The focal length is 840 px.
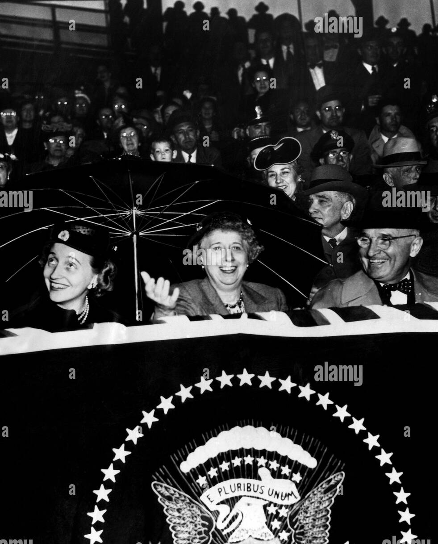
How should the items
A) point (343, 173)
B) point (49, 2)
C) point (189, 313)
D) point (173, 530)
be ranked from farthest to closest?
point (49, 2) → point (343, 173) → point (189, 313) → point (173, 530)

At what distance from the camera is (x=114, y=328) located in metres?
3.58

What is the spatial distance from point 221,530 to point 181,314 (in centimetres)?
124

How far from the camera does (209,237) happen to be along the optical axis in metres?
4.46

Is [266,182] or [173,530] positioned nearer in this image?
[173,530]

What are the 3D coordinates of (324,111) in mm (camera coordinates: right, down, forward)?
(839, -1274, 6672)

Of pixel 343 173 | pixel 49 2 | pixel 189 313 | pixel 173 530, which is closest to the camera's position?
pixel 173 530

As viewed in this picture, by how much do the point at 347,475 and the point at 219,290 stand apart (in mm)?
1344

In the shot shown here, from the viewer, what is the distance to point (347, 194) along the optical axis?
5537mm

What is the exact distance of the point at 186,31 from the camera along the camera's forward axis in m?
7.24

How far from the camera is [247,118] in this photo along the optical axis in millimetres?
6713

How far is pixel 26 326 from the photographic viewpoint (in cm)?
358

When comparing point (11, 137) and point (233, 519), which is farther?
point (11, 137)

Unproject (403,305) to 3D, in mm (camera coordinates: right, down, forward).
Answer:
(860, 155, 3908)

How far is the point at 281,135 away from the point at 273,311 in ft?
9.15

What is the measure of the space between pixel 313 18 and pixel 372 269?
332 cm

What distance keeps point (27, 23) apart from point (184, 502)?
4.88 meters

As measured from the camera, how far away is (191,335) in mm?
3616

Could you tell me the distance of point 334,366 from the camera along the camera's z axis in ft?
11.8

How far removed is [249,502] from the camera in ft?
11.5

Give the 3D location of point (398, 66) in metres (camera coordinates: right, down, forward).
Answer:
(1.52, -1.74, 7.12)

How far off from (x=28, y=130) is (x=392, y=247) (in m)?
3.20

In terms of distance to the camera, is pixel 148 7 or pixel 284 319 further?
pixel 148 7
